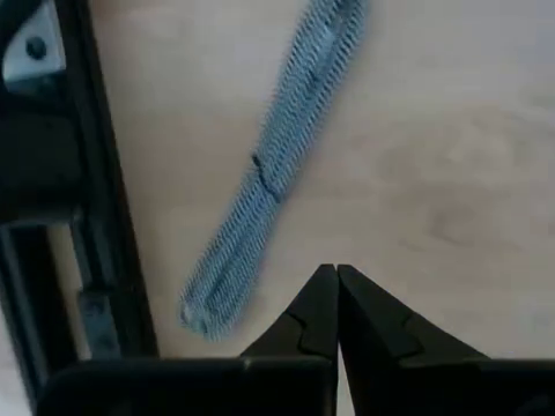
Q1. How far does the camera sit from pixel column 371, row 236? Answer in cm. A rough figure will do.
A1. roughly 17 centimeters

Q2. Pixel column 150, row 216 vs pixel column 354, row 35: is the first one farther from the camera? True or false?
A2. true

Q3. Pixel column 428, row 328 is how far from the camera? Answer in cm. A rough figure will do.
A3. roughly 7 centimeters

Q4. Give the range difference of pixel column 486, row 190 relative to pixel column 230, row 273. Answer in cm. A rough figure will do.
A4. roughly -4 centimeters

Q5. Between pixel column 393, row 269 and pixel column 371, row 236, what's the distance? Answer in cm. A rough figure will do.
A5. roughly 2 centimeters

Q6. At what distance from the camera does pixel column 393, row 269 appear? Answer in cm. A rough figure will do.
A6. roughly 17 centimeters

